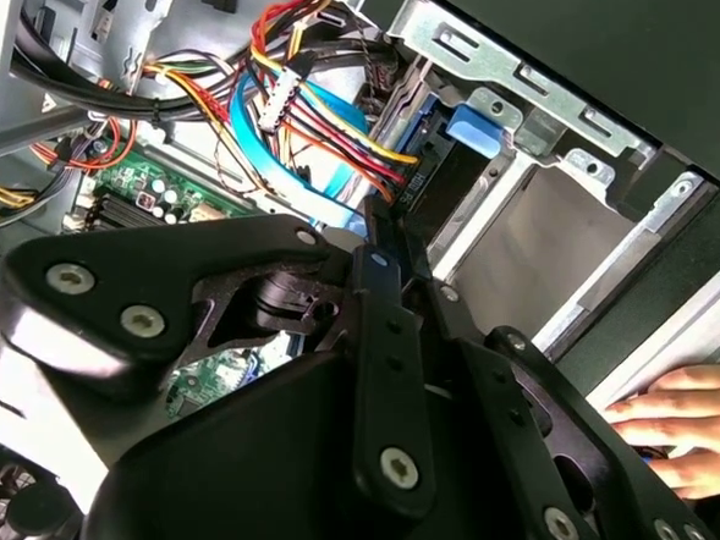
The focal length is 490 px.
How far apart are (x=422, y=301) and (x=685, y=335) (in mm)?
324

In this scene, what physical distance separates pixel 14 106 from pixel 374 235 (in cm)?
18.4

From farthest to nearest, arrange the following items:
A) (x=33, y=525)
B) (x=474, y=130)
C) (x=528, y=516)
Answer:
(x=33, y=525) > (x=474, y=130) > (x=528, y=516)

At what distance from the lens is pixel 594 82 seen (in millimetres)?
125

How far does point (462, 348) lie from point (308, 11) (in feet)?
0.44

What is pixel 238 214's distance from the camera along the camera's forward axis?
1.033 feet

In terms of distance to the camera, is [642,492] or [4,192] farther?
[4,192]

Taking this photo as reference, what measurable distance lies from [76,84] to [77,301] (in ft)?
0.65

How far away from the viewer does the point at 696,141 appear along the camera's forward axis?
0.427ft

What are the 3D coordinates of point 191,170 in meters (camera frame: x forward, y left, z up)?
(0.309, 0.109, 0.064)

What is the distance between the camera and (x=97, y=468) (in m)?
0.06

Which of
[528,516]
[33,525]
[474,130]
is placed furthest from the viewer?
[33,525]

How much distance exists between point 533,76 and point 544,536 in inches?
4.36

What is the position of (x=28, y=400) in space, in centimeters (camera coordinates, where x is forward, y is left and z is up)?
(6.9, 4.8, -1.9)

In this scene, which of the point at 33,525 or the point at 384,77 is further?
the point at 33,525

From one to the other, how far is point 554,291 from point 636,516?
13.7cm

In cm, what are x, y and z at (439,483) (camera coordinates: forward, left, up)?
(7.6, -1.2, -3.3)

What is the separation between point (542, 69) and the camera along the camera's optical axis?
0.419ft

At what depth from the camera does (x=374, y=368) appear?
0.08 meters

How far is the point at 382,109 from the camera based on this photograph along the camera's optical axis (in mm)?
256

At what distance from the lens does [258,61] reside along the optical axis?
144 millimetres

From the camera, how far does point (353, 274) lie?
0.11 metres

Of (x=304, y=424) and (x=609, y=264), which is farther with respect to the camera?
(x=609, y=264)
